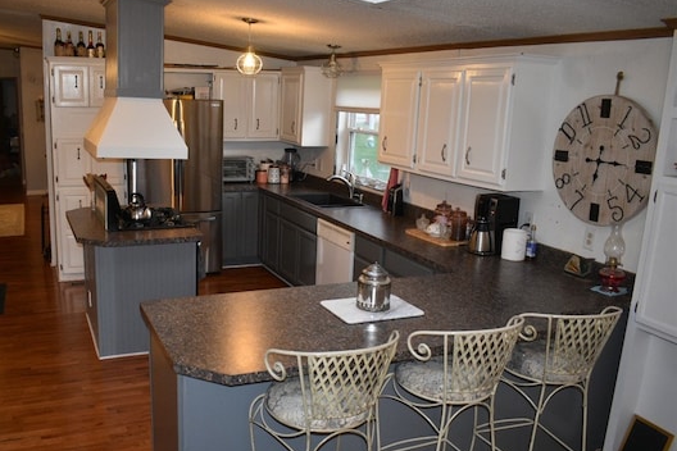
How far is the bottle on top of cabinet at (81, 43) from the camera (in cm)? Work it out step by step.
Endpoints: (81, 31), (81, 56)
True size ~ 25.1 cm
Size in pixels = 56 - 31 = 25 px
Focal length ~ 650 px
Distance = focal length * true size / size in pixels = 650 * 25.1 / 25 = 652.6 cm
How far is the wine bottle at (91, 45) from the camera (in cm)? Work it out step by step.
Endpoints: (91, 30), (91, 58)
True size ~ 27.5 cm
Size in pixels = 58 - 30 = 28 px
Distance = focal length * true size / size in pixels = 650 * 27.5 / 28 = 638.4 cm
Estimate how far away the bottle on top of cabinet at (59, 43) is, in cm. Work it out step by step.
Endpoints: (58, 27), (59, 56)
True size ~ 28.1 cm
Size in pixels = sqrt((59 - 58)**2 + (56 - 27)**2) = 29 px
Distance = focal length * true size / size in pixels = 650 * 28.1 / 29 = 629.8 cm
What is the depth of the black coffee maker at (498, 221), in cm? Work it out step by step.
Endpoints: (497, 192), (497, 254)
True size ~ 39.9 cm
Size in pixels = 254 - 192 = 62 px
Distance = focal length * true size / size in pixels = 650 * 39.9 / 62 = 418.3 cm
